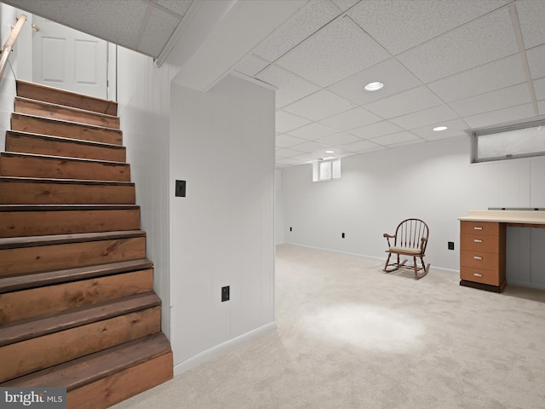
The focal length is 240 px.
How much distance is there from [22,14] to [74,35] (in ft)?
2.08

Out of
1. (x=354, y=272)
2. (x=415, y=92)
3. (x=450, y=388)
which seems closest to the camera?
(x=450, y=388)

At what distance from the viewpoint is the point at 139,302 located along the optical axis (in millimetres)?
1739

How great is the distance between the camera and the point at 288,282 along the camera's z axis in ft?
12.2

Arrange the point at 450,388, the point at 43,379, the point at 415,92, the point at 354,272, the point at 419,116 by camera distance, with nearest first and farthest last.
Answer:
the point at 43,379 < the point at 450,388 < the point at 415,92 < the point at 419,116 < the point at 354,272

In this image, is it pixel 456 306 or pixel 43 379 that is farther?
pixel 456 306

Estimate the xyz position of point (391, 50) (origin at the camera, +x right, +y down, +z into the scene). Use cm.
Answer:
(86, -111, 177)

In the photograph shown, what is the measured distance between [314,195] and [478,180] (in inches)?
132

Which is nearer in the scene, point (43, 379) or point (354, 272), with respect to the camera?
point (43, 379)

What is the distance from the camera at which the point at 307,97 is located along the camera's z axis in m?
2.56

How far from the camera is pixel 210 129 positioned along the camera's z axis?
190 centimetres

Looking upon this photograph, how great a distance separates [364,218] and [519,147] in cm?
266

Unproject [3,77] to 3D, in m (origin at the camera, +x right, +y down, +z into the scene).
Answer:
(-2.64, -1.25, 2.40)

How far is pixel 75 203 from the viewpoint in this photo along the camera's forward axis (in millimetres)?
2158

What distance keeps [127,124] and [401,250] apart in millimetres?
4315

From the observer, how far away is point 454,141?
164 inches

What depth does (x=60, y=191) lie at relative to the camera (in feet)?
6.81

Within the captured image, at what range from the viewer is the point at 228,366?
1780 millimetres

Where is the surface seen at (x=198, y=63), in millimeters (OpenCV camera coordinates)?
(-438, -839, 1454)

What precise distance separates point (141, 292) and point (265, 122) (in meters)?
1.76

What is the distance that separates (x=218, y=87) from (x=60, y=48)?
341 cm

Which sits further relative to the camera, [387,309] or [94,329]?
[387,309]

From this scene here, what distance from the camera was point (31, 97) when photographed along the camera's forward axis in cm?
275
